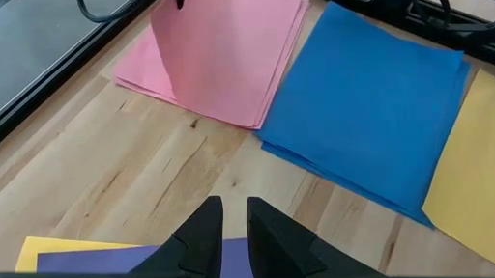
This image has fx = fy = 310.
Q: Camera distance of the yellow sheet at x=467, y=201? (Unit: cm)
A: 39.2 centimeters
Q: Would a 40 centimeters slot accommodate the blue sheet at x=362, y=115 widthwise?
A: yes
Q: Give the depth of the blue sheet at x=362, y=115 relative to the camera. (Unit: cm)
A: 45.2 centimeters
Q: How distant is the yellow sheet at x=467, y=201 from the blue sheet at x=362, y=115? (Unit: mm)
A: 168 millimeters
